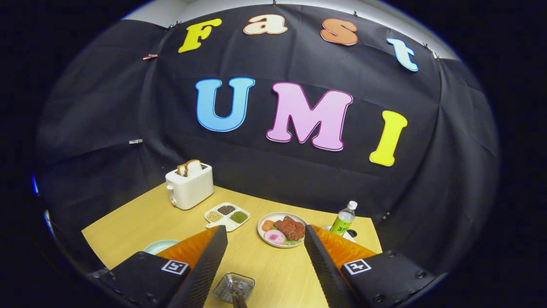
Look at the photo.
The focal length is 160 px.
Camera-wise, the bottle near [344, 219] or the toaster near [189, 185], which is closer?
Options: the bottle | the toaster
the bottle
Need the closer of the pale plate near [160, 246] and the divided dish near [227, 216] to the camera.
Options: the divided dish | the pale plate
the pale plate
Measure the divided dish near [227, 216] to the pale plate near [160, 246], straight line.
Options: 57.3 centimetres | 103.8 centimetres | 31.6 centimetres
31.6 centimetres
